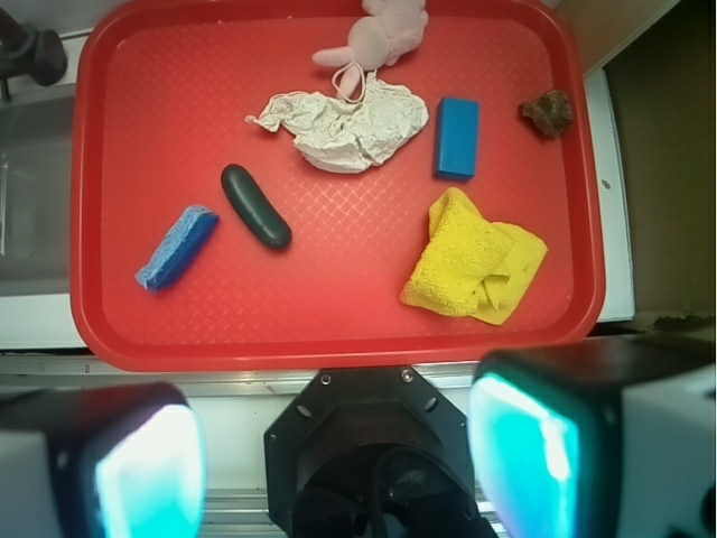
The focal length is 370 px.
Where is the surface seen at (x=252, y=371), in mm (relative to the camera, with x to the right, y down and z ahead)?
(-66, 73, 278)

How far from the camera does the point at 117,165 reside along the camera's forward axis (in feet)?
0.96

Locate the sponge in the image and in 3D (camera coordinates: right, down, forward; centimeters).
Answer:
[177,247], at (-11.6, -1.9, 26.0)

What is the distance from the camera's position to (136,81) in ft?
0.97

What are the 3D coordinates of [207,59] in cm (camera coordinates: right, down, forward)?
(-11.1, -17.9, 29.9)

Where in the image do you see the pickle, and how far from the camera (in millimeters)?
(255, 205), 273 millimeters

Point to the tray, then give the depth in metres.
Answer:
(336,325), 0.286 metres

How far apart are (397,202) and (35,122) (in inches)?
12.62

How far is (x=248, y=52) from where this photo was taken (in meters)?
0.30

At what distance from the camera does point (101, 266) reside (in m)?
0.28

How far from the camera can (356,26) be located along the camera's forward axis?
0.27 metres

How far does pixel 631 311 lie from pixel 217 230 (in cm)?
35.5

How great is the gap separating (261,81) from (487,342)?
27.5 cm

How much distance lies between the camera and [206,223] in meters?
0.27

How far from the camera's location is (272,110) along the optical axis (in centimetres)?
29.1

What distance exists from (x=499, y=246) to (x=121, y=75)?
1.088ft

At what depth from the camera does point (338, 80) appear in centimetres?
29.9
